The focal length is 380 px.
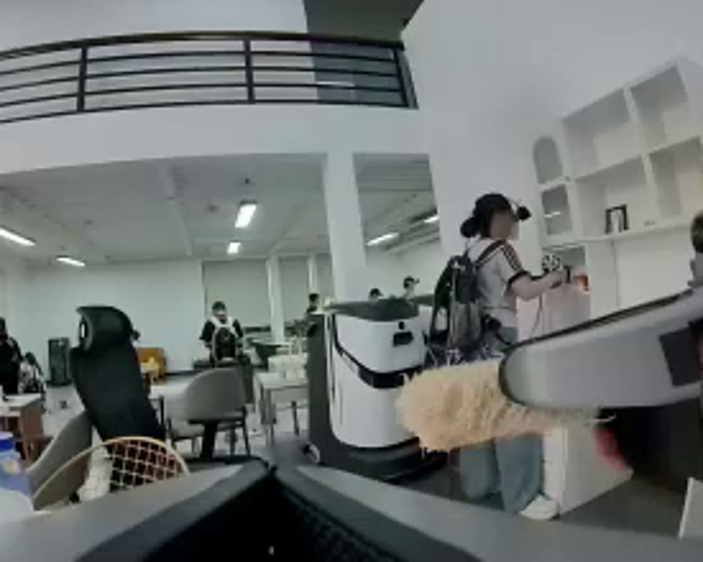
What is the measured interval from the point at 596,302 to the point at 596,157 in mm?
774

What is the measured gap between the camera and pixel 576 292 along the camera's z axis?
6.401 feet

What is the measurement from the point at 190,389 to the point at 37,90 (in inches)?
120.14

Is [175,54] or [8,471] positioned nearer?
[8,471]

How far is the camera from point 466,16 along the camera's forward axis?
8.760 ft

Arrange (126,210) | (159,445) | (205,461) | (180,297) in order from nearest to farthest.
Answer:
1. (159,445)
2. (205,461)
3. (126,210)
4. (180,297)

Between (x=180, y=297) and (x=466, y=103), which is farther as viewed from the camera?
(x=180, y=297)

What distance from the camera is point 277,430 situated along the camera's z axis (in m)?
3.34

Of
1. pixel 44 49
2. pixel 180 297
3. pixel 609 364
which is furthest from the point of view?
pixel 180 297

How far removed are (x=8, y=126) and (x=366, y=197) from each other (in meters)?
3.85

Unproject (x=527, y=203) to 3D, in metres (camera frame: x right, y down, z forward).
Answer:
(1.075, -0.463, 2.305)

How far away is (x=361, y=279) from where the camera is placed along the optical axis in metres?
3.18

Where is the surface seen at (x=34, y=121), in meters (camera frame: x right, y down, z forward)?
(-2.494, -1.339, 2.312)

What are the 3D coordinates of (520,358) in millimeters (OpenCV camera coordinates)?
(70, 32, 158)

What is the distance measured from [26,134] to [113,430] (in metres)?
2.77

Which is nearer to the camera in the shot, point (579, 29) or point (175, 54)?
point (579, 29)

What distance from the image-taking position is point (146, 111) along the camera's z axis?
2.65 meters

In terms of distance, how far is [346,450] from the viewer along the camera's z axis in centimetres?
217.4

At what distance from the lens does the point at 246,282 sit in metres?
5.37

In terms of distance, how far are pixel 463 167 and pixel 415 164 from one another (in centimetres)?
95.0

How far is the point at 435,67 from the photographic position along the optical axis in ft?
10.51

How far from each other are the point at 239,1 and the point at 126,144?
1.95m

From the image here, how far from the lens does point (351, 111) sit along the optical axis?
325.6 centimetres
